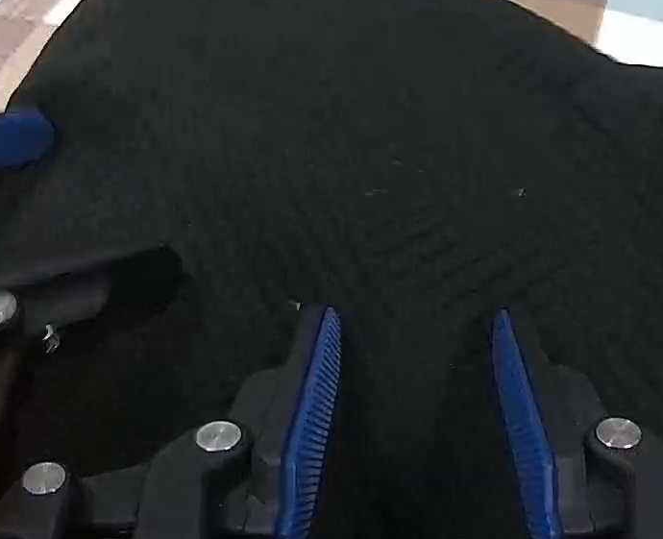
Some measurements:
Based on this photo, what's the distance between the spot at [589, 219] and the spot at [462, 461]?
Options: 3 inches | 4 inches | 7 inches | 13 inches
3 inches
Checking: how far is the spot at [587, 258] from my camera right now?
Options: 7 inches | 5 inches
5 inches
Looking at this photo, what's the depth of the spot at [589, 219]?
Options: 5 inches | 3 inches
5 inches
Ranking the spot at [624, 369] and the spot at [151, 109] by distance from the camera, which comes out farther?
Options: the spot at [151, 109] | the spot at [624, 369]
the spot at [151, 109]
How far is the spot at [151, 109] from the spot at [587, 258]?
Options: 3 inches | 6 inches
6 inches
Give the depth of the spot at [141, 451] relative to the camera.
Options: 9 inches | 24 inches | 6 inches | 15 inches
6 inches
